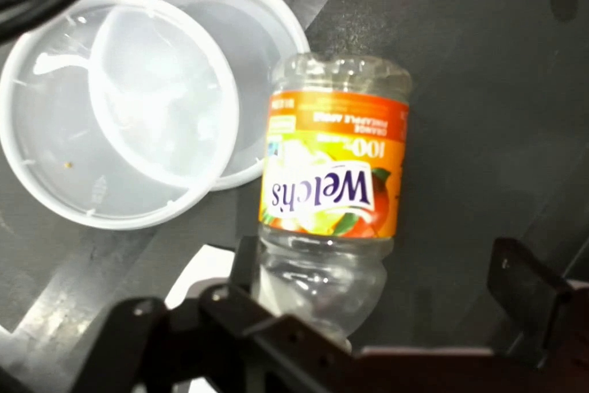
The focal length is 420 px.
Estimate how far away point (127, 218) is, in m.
0.217
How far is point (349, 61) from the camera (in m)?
0.162
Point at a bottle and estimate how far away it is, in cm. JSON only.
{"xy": [338, 111], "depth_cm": 16.1}
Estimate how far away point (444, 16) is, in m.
0.231
